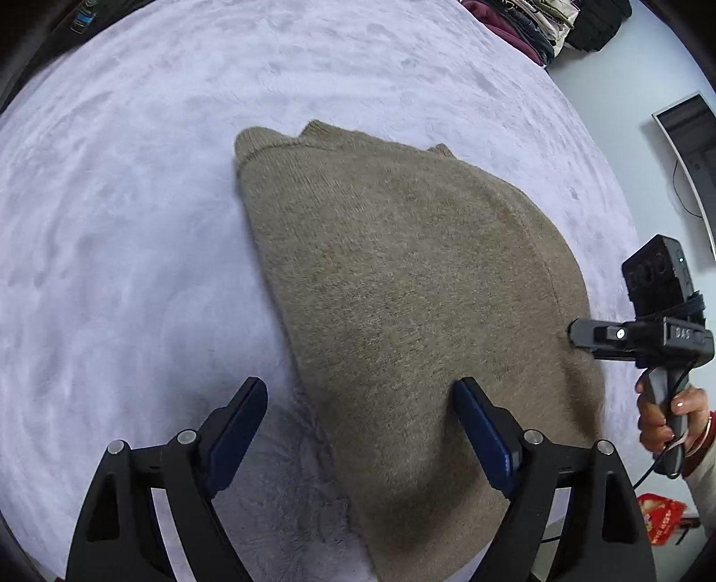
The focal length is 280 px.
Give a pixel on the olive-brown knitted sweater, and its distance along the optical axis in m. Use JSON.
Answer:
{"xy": [402, 291], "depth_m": 0.125}

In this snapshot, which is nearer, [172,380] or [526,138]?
[172,380]

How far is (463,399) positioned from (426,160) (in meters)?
0.147

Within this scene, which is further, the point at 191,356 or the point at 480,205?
the point at 480,205

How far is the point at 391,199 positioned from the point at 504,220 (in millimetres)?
81

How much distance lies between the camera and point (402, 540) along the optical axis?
0.102 metres

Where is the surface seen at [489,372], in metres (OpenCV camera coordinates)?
(0.070, 0.036, 0.133)

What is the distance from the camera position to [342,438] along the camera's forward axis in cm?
11.2

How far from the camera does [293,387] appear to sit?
13.6 cm

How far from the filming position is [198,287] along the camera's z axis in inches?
5.09

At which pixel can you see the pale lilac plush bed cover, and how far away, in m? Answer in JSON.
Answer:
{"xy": [134, 223], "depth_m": 0.120}

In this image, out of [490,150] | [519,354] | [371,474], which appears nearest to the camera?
[371,474]

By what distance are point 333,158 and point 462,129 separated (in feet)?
0.573

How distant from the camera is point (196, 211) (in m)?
0.135

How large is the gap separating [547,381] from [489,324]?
0.072 meters

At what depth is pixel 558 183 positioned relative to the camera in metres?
0.274

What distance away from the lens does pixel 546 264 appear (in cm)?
16.4

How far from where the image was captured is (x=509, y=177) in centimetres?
23.4

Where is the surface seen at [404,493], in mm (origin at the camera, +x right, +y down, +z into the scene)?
(21, 87, 106)
